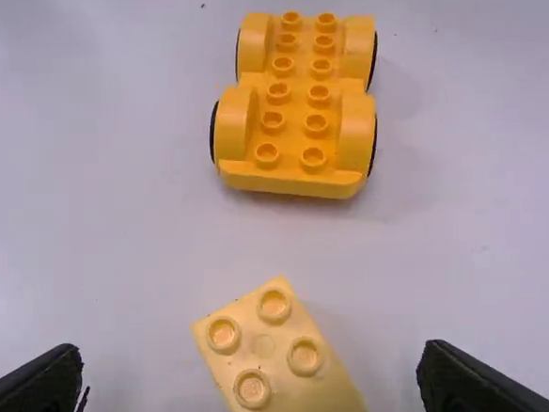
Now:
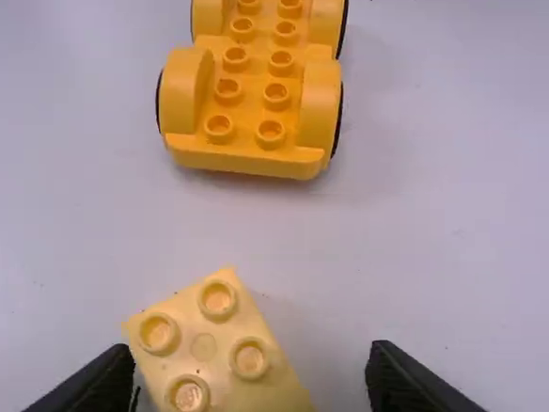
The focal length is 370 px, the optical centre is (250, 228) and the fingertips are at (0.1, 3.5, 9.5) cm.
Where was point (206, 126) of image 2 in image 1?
[256, 153]
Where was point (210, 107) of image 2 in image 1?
[257, 137]
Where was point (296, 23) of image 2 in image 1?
[331, 60]
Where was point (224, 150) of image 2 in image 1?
[272, 175]
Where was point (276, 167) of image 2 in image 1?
[319, 189]
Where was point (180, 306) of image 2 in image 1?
[242, 310]
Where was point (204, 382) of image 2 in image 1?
[266, 376]
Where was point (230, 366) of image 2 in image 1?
[288, 363]
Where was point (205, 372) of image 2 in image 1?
[265, 367]
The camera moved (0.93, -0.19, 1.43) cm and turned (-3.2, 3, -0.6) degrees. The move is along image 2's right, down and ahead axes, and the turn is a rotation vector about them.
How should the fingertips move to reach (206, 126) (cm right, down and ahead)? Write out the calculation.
In image 1: (256, 153)
Lens distortion: small
Without the rotation = (256, 153) rotated by (3.2, -3, 0.6) degrees = (237, 131)
Parallax in x = 237 - 206 = 31 px
Pixels from centre = 237 - 250 = -13 px
Depth = (focal length × move right - pixels from centre × move ahead) / parallax = (370 × 0.93 - (-13) × 1.43) / 31 = (344.1 - (-18.59)) / 31 = 362.69 / 31 = 11.7 cm
Right of the camera = (x - centre x) × depth / focal length = (206 - 250) × 11.7 / 370 = -1.4 cm
Down from the camera = (y - centre y) × depth / focal length = (126 - 228) × 11.7 / 370 = -3.2 cm
From the fingertips = (right, down, depth) - fingertips = (-1.4, -3.2, 11.7) - (0.1, 3.5, 9.5) = (-1.5, -6.7, 2.2) cm
Would the fingertips close on that exact spot? no
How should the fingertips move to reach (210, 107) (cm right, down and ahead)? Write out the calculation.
In image 1: (257, 137)
Lens distortion: small
Without the rotation = (257, 137) rotated by (3.2, -3, 0.6) degrees = (239, 115)
Parallax in x = 239 - 210 = 29 px
Pixels from centre = 239 - 250 = -11 px
Depth = (focal length × move right - pixels from centre × move ahead) / parallax = (370 × 0.93 - (-11) × 1.43) / 29 = (344.1 - (-15.73)) / 29 = 359.83 / 29 = 12.4 cm
Right of the camera = (x - centre x) × depth / focal length = (210 - 250) × 12.4 / 370 = -1.3 cm
Down from the camera = (y - centre y) × depth / focal length = (107 - 228) × 12.4 / 370 = -4.1 cm
From the fingertips = (right, down, depth) - fingertips = (-1.3, -4.1, 12.4) - (0.1, 3.5, 9.5) = (-1.4, -7.6, 2.9) cm
Would the fingertips close on that exact spot? no
